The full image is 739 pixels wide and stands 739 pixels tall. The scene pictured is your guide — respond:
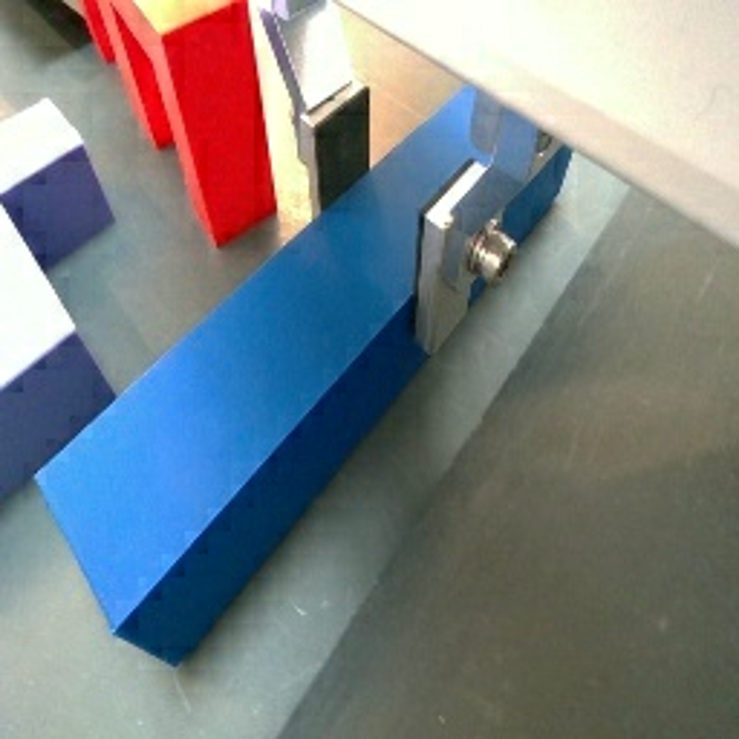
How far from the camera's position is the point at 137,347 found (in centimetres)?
16.7

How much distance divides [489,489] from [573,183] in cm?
13.9

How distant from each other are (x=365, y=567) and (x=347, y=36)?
0.228 m

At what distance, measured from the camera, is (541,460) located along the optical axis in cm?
11.2

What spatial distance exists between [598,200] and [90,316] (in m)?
0.216

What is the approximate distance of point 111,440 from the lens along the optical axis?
10.8 cm

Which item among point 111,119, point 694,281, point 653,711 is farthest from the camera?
point 111,119

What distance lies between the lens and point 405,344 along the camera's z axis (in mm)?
132

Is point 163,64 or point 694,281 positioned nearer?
point 694,281

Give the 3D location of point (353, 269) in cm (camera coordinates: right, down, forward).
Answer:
(-0.2, -2.2, 13.1)

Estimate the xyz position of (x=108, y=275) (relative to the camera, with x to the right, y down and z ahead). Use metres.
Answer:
(-0.103, -0.029, 0.182)

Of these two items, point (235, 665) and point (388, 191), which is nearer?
point (235, 665)

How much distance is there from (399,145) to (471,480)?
3.48 inches

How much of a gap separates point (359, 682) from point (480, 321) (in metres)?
0.107

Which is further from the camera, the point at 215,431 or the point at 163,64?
the point at 163,64

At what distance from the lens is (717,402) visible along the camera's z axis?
0.091 metres

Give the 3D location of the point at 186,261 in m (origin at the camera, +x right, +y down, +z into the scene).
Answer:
(-0.072, -0.033, 0.185)

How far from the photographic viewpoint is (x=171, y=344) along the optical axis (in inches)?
6.57

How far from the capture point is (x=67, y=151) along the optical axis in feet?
0.553

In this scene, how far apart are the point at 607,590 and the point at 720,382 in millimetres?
44

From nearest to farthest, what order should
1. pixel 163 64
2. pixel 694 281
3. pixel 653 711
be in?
pixel 653 711 → pixel 694 281 → pixel 163 64

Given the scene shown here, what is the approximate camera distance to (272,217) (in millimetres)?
195

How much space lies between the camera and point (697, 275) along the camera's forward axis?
12.2 centimetres
